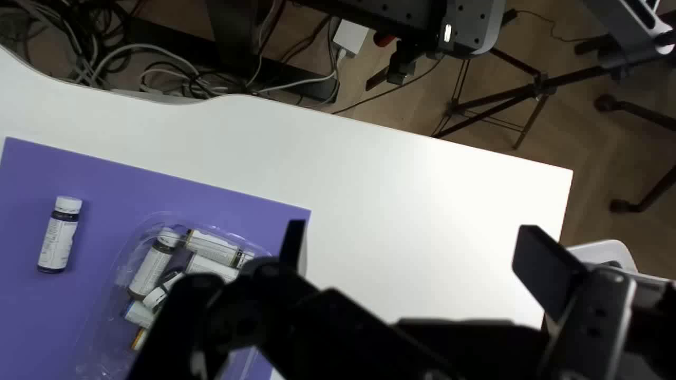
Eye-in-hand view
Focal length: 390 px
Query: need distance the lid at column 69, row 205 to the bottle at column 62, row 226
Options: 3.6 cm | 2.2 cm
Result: 2.2 cm
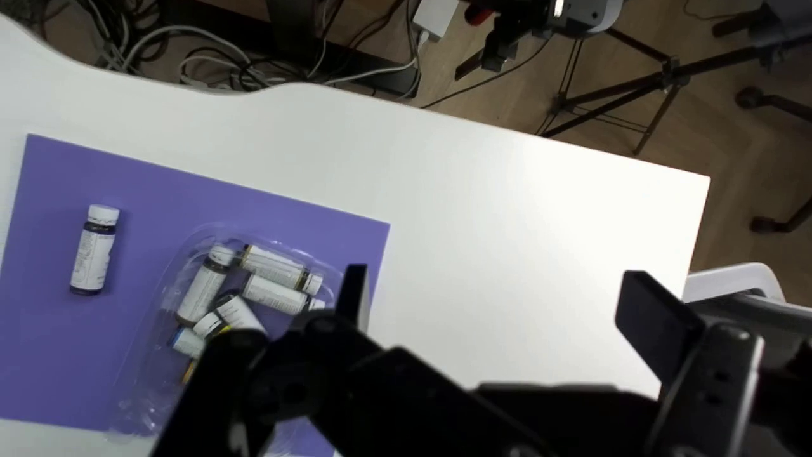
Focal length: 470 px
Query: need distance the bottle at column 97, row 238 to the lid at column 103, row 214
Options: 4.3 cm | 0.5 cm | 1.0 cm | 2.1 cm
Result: 2.1 cm
